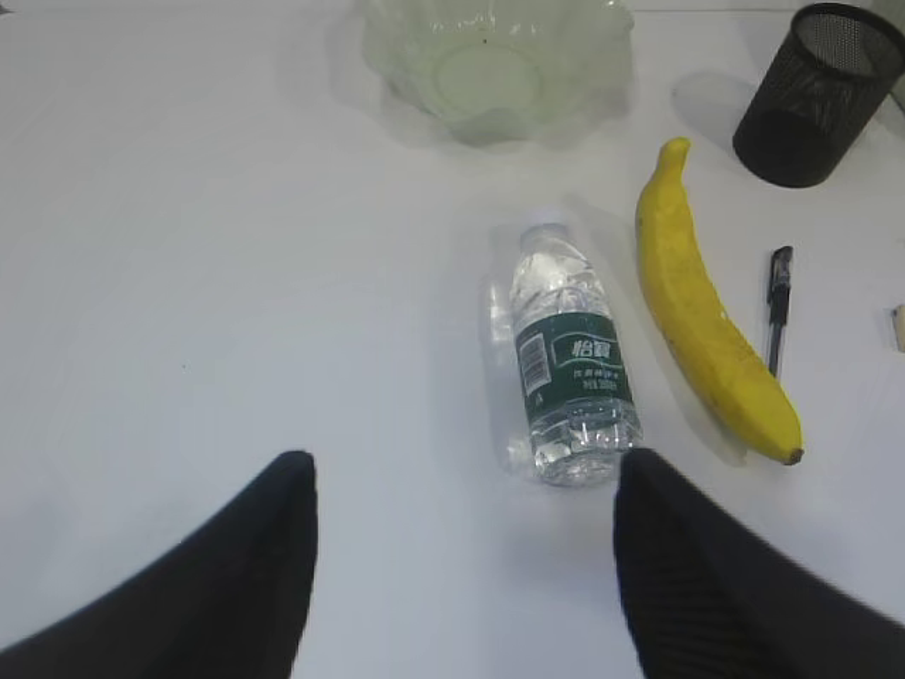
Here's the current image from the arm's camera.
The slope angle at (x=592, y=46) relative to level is 43°.
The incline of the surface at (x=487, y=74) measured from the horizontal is 2°.
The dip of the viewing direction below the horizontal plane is 59°.
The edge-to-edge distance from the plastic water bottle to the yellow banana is 4.6 cm.
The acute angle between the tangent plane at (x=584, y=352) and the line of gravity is 90°.
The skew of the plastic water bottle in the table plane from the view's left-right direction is 84°.
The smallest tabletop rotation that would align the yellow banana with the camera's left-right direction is 75°.
